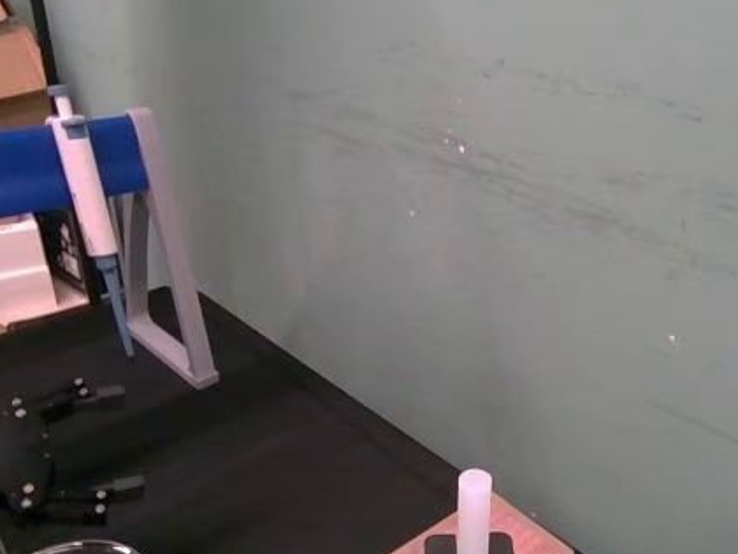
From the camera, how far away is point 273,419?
697 millimetres

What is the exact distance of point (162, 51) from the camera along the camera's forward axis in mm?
1439

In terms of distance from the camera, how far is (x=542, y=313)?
86.6cm

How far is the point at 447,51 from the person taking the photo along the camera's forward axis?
868 mm

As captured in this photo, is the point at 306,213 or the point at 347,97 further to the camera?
the point at 306,213

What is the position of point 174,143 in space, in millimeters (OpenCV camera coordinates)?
(-409, -283, 1521)

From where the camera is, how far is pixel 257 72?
120.0cm

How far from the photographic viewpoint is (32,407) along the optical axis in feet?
1.613

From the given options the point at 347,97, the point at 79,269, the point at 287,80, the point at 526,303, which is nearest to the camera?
the point at 526,303

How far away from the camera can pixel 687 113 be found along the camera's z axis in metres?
0.655

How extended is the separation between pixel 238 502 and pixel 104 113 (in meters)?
1.413

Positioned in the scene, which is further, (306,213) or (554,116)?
(306,213)

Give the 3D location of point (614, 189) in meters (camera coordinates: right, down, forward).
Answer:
(0.267, -0.096, 0.738)

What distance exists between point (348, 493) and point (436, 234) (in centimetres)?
46.4

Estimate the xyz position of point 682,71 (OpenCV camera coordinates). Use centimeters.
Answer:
(30.1, -19.8, 64.7)

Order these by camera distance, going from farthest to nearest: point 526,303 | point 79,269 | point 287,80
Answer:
point 79,269
point 287,80
point 526,303

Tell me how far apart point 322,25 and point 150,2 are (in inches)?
21.95

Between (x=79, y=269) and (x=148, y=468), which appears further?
(x=79, y=269)

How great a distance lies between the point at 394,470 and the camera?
62.8 centimetres

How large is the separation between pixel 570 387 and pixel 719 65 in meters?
0.424

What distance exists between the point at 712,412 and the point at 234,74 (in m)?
0.959

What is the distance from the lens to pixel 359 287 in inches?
45.50

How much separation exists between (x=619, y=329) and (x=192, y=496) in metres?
0.497
